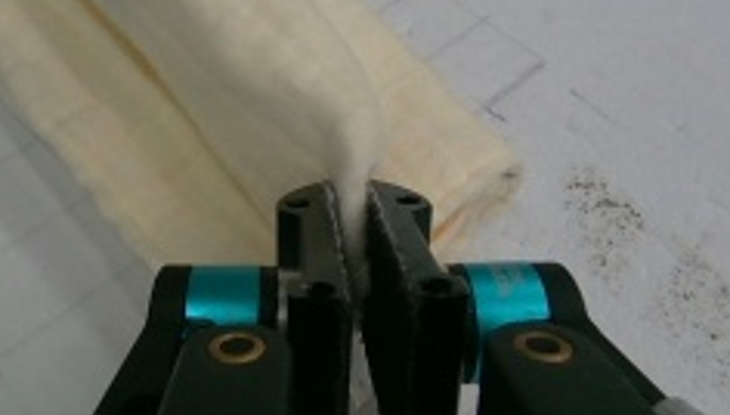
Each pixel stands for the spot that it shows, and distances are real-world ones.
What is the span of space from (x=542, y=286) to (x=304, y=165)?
0.145 ft

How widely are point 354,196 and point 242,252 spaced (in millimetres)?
25

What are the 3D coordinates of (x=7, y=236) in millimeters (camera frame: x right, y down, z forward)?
(-72, 6, 127)

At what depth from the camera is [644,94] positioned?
177 millimetres

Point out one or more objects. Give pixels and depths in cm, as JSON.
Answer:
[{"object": "cloth", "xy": [242, 32], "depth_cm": 11.2}]

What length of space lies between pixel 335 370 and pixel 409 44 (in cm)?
11.5

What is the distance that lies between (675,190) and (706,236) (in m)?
0.01

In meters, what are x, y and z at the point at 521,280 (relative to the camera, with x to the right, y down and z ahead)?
(0.019, 0.009, 0.085)

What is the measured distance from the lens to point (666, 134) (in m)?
0.17

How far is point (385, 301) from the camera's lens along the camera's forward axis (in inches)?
3.49

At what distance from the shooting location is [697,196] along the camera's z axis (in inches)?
6.35

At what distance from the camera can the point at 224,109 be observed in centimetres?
12.0

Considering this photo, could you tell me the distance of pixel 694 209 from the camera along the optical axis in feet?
0.52

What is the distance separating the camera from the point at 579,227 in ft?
0.49

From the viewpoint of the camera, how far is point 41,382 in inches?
4.44

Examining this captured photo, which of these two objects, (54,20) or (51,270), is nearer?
(51,270)

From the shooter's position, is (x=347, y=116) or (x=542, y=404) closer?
(x=542, y=404)
